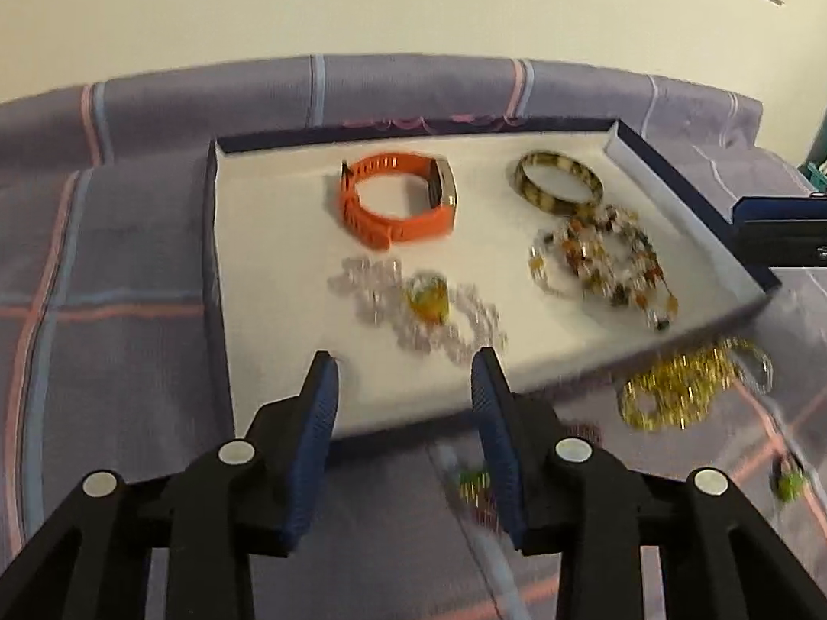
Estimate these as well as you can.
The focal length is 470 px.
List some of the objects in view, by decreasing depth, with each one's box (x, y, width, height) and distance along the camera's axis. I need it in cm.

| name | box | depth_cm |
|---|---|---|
| brown patterned bangle | [515, 151, 89, 66] | 27.8 |
| orange smart wristband | [338, 153, 119, 98] | 23.0 |

